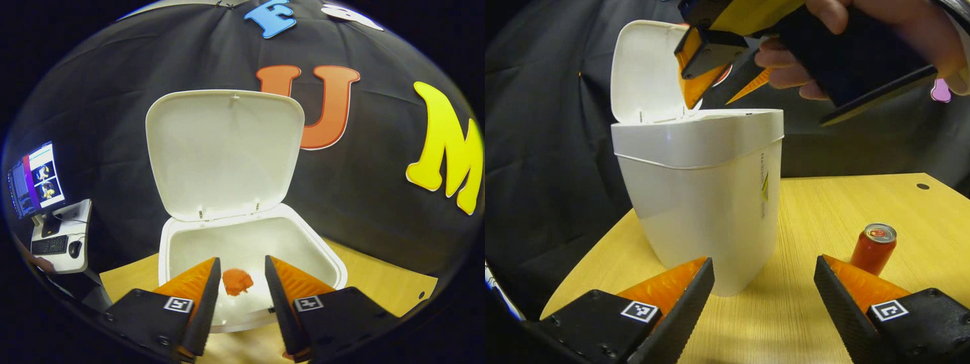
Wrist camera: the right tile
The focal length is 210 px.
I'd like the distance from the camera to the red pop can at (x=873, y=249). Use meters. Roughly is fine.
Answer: About 0.21 meters.
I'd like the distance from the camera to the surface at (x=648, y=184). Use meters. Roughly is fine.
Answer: About 0.22 meters.
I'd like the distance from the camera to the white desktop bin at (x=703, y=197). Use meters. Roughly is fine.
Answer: About 0.19 meters.
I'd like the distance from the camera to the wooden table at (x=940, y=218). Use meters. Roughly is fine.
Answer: About 0.32 meters.
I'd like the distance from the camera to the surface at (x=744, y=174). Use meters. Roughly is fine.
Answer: About 0.21 meters.
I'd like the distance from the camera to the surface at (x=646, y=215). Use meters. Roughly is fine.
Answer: About 0.26 meters.
